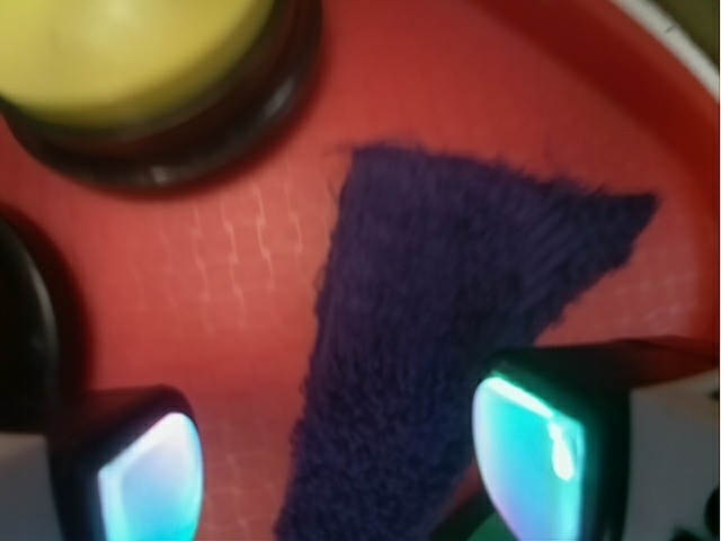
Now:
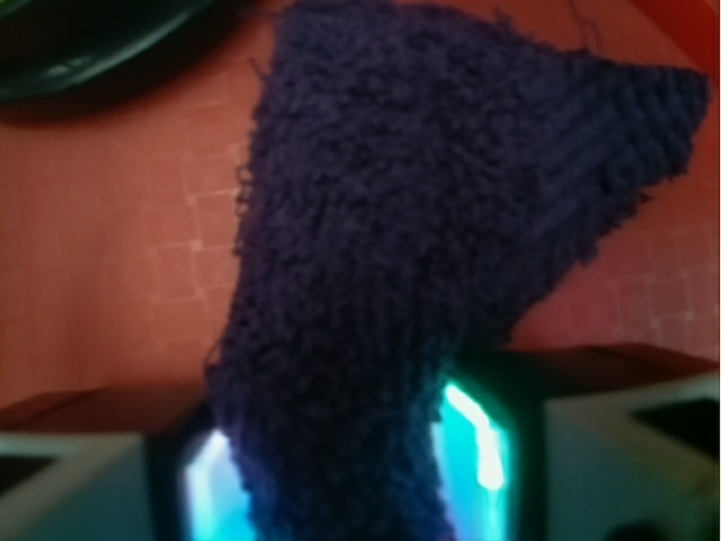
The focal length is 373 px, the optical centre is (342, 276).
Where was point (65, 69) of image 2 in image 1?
[163, 172]
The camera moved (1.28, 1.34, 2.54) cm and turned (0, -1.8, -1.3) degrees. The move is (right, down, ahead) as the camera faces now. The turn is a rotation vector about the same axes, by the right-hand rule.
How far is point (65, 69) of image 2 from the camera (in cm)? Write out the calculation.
Match in image 1: (163, 172)
Lens distortion: too large to triangulate
Estimated depth ≈ 6.6 cm
